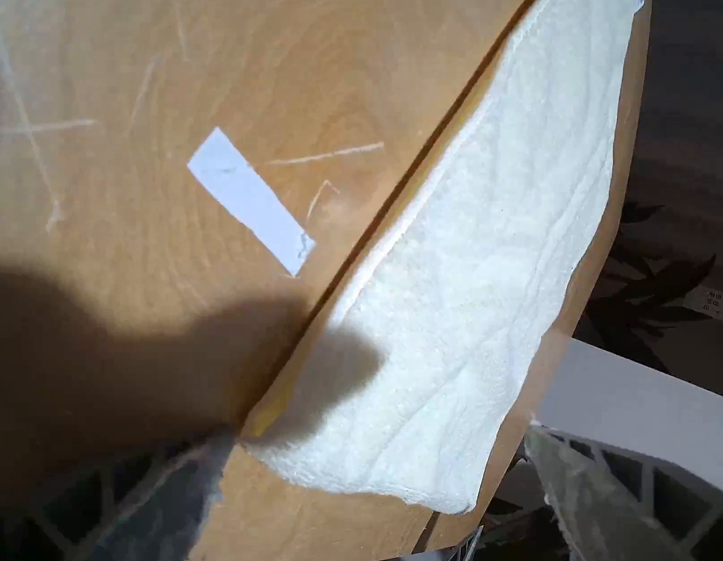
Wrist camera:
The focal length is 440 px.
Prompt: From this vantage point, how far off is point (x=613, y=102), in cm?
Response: 32.8 cm.

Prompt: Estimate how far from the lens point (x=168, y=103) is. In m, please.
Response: 0.079 m from the camera.

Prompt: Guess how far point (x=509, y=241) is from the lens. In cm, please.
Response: 21.1 cm, roughly.

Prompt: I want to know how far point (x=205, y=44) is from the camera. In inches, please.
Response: Estimated at 3.2 in.

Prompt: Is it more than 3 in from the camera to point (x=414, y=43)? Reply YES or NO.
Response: YES

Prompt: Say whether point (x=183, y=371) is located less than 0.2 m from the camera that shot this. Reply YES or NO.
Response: YES

